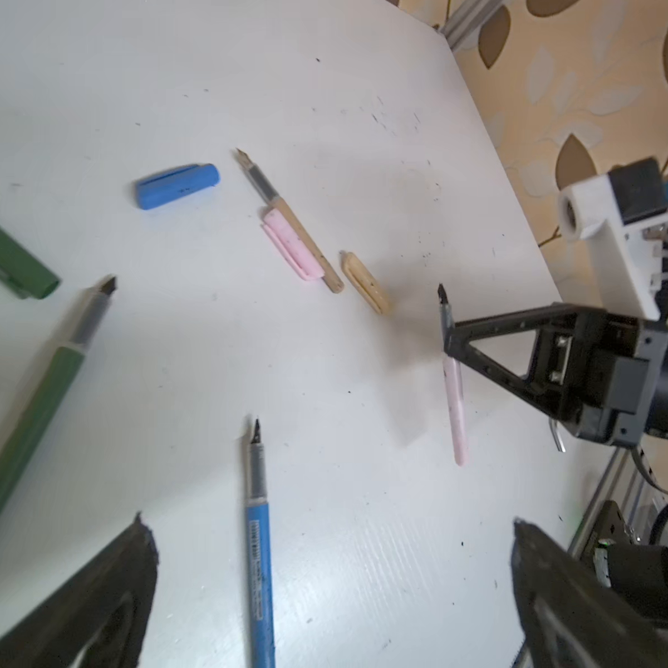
- Nudging the dark green pen @ (27, 416) so it sits further from the image's vertical centre line means moving it which way, left or right?
- Left.
- To slide the dark green pen @ (27, 416) away from the centre of the photo, which side of it should I push, right or left?
- Right.
- Reading the image from its top edge downward, does the tan cap @ (364, 284) come after the blue pen @ (259, 549)?
- No.
- Suppose scene points in front of the lens get negative z values. Which object's z is the minimum of the two, the dark green pen @ (27, 416) or the blue cap @ (176, 185)?
- The blue cap.
- To tow the blue cap @ (176, 185) farther from the pale pink cap @ (290, 242), which way should the robot drag it, left or right?
- Left.
